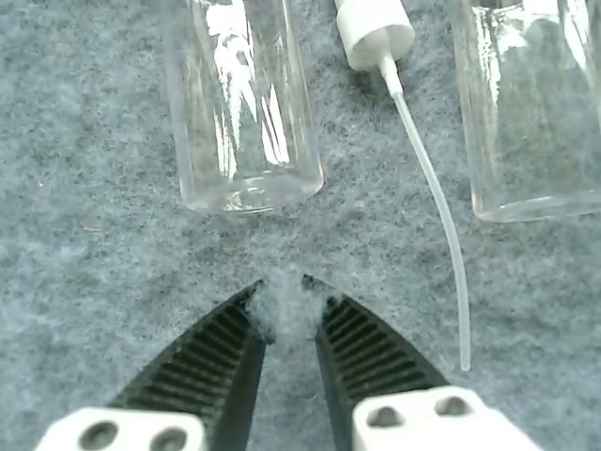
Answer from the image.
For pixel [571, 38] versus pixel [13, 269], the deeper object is pixel [13, 269].
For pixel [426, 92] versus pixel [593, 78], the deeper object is pixel [426, 92].
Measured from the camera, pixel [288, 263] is 0.142 m away.
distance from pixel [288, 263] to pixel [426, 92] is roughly 0.077 m
